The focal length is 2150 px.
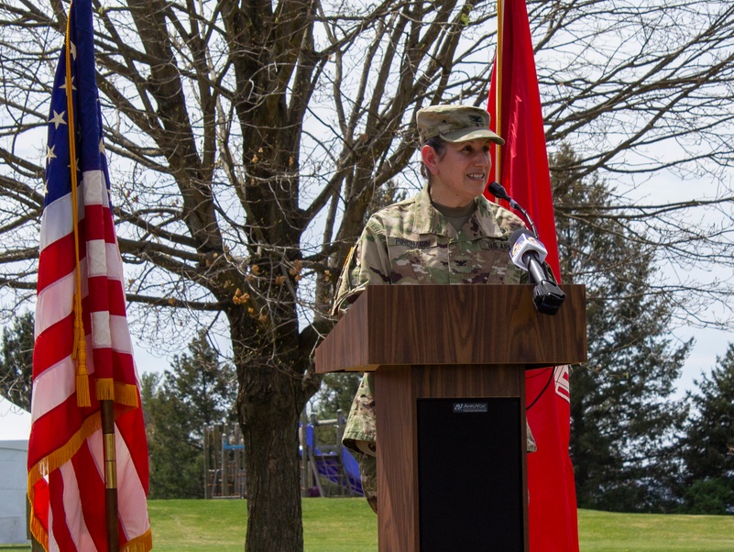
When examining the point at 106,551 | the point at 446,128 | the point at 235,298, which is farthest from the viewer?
the point at 235,298

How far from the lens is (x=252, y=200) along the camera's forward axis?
15.7 m

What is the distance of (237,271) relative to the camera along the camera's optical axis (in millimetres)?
14406

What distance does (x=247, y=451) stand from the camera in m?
16.5

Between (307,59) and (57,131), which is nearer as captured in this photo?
(57,131)

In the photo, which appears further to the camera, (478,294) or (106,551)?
(106,551)

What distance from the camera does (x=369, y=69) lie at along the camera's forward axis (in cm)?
1684

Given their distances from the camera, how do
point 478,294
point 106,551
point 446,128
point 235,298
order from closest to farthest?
1. point 478,294
2. point 446,128
3. point 106,551
4. point 235,298

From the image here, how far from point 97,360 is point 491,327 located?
323 cm

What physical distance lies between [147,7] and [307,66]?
76.0 inches

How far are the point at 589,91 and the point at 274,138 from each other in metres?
2.39

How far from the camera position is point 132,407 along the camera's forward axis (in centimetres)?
866

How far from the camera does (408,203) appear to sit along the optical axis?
24.9 ft

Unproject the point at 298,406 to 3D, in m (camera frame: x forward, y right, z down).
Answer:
(16.64, -0.53, 1.01)

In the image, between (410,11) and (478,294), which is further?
(410,11)

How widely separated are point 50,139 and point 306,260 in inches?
256

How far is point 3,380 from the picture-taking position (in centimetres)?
1554

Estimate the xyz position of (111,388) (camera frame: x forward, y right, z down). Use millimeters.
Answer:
(8297, -990, 435)

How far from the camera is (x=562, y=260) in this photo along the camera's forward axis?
19.0 m

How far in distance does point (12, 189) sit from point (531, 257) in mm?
9177

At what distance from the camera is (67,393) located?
8.35 metres

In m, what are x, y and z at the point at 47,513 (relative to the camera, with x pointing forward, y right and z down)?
(8.98, -1.34, 0.99)

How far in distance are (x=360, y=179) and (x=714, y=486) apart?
217 ft
